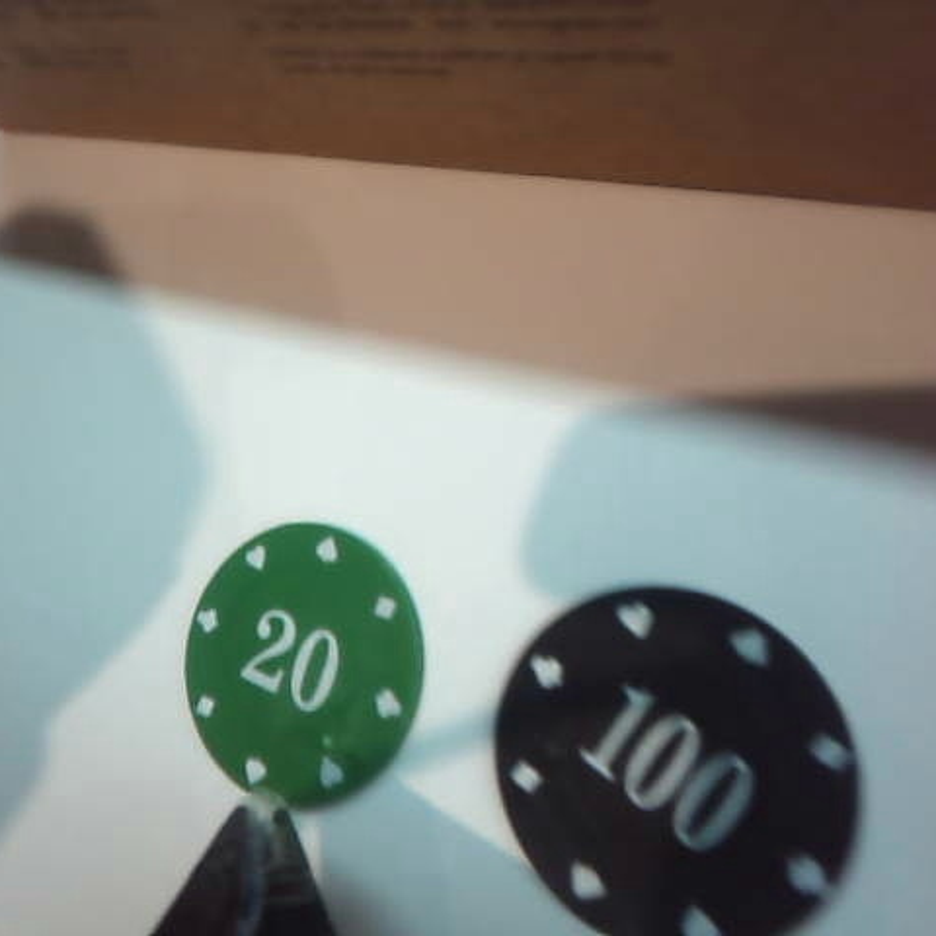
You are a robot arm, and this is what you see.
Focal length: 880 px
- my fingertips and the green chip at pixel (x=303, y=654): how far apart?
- 3.0 cm
